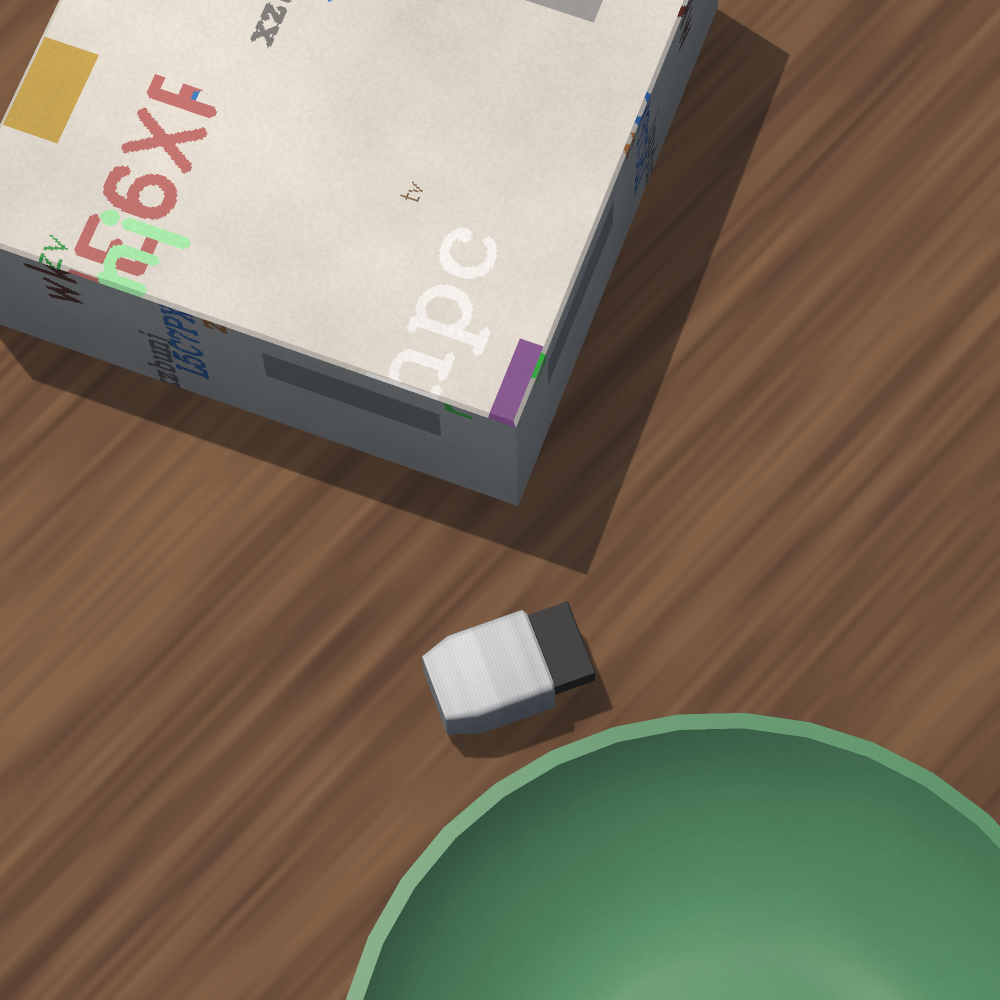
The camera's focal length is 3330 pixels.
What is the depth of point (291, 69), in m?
0.651
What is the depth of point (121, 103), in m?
0.649
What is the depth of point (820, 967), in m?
0.629
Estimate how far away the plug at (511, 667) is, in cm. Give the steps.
Physical span ≈ 3.1 cm
Edge pixels: (433, 695), (583, 642)
Span in pixels = √((583 − 433)² + (695 − 642)²) = 159 px
Depth = focal length × physical span / span in pixels = 3330 × 3.1 / 159 = 64.9 cm
